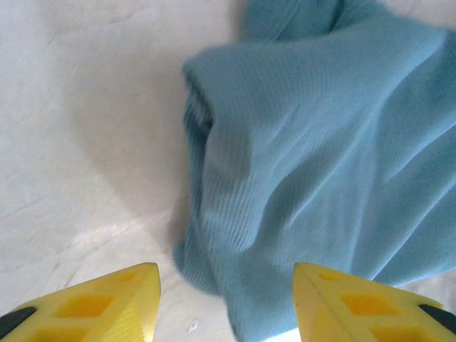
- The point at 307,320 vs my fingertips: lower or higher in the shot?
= lower
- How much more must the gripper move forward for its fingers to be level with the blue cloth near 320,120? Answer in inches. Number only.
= 1.7
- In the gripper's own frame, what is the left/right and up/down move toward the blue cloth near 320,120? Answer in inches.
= right by 1.5, up by 1.6
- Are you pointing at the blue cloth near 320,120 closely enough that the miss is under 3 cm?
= nope
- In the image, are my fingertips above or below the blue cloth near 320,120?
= below
